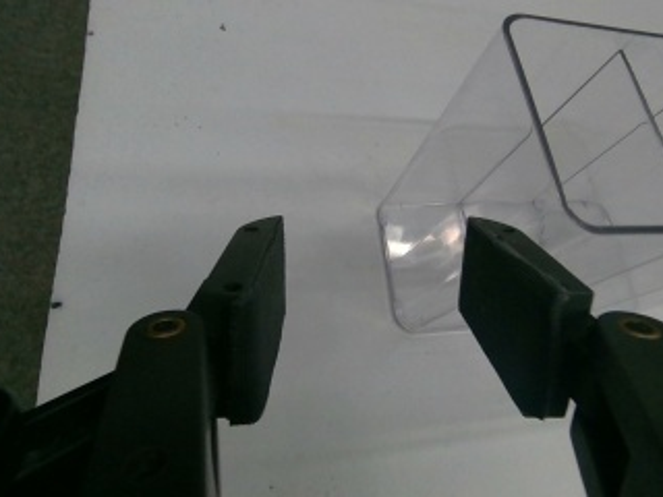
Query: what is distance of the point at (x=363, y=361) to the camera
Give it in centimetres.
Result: It's 17.6 cm away.
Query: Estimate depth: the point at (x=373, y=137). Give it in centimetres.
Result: Around 21.8 cm.
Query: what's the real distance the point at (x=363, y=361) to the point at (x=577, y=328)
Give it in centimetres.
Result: Roughly 11.0 cm in a straight line.
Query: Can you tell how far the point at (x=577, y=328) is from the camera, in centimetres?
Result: 7.4 cm or so.
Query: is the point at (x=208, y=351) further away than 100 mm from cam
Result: No.
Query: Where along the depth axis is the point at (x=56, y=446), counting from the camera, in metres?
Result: 0.065 m from the camera.
